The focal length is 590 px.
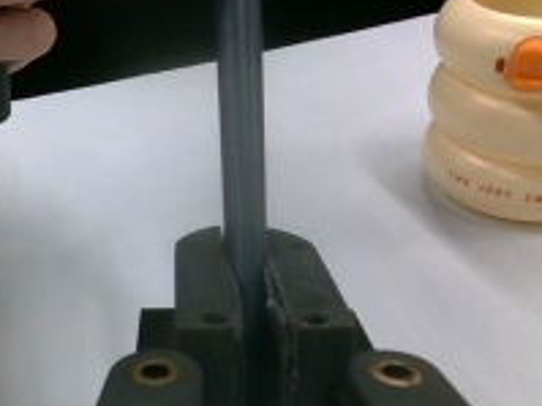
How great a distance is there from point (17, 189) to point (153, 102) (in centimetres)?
14.1

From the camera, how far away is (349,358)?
0.255 feet

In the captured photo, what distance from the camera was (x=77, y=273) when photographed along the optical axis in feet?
0.977

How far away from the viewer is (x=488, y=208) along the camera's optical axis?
0.993 ft

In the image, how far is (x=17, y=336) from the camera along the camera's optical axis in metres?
0.262

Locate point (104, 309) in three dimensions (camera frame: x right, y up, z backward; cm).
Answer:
(-8.0, -5.1, -27.4)

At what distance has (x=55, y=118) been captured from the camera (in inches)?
18.32

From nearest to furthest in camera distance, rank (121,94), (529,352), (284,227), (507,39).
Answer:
(529,352) → (507,39) → (284,227) → (121,94)

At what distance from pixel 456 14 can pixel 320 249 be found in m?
0.124

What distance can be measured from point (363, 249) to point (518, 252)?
69mm

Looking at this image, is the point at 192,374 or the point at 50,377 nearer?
the point at 192,374

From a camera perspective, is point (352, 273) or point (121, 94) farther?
point (121, 94)

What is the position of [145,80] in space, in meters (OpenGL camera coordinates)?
(-0.110, 0.107, -0.513)

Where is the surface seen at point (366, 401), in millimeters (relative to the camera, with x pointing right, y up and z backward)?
(11, -23, -68)

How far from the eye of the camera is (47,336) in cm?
26.1

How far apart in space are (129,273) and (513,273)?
0.590 ft

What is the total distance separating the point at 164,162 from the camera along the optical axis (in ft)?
1.278

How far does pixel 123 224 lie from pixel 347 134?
15.8cm

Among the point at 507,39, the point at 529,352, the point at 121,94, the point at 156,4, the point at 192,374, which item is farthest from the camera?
the point at 156,4

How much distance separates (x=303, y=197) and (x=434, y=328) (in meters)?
0.115

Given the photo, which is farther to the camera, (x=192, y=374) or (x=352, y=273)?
(x=352, y=273)

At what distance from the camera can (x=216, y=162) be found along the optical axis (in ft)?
1.259

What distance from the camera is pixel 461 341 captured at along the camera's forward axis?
246mm
